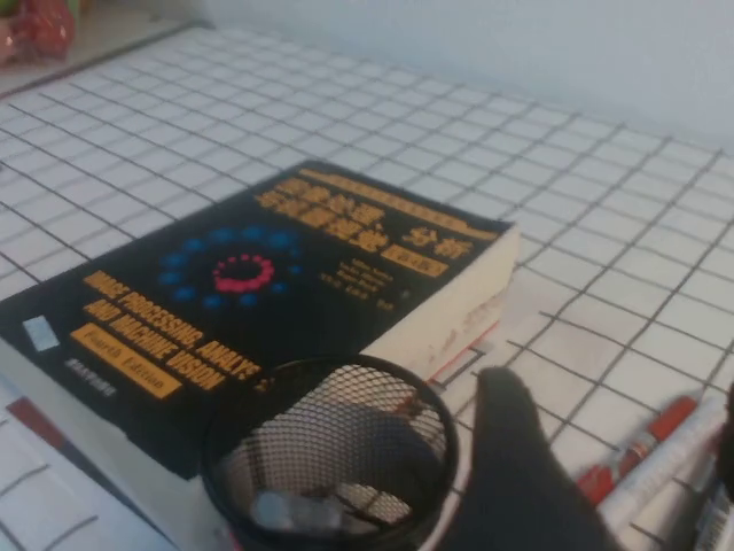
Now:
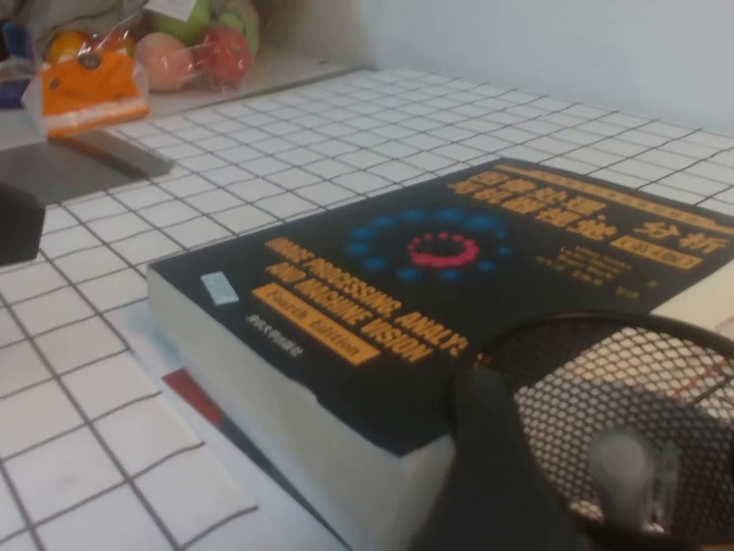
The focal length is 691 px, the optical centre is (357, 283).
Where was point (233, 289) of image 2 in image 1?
[53, 333]
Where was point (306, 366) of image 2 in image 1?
[118, 405]
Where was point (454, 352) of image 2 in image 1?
[242, 377]
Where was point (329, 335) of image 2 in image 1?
[140, 373]
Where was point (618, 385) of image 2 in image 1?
[349, 403]
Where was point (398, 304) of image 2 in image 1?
[200, 334]
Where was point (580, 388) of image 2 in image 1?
[323, 408]
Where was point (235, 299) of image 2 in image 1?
[55, 343]
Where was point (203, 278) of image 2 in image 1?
[25, 324]
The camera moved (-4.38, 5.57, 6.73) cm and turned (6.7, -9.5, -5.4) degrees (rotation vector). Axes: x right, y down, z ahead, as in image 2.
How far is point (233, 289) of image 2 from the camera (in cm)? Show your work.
Same point in image 1: (53, 333)
Lens distortion: small
With the camera's turn undone = (53, 333) rotated by (-6.7, 9.5, 5.4) degrees = (172, 388)
Parallax in y = 388 − 289 = 99 px
Pixels from centre = 388 − 283 = 105 px
Depth = (focal length × move down − pixels from centre × move ahead) / parallax = (691 × 5.57 − 105 × 6.73) / 99 = (3848.87 − 706.65) / 99 = 3142.22 / 99 = 31.7 cm
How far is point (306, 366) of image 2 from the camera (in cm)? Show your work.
Same point in image 1: (118, 405)
Lens distortion: small
With the camera's turn undone = (118, 405) rotated by (-6.7, 9.5, 5.4) degrees = (222, 466)
Parallax in y = 466 − 366 = 100 px
Pixels from centre = 466 − 283 = 183 px
Depth = (focal length × move down − pixels from centre × move ahead) / parallax = (691 × 5.57 − 183 × 6.73) / 100 = (3848.87 − 1231.59) / 100 = 2617.28 / 100 = 26.2 cm
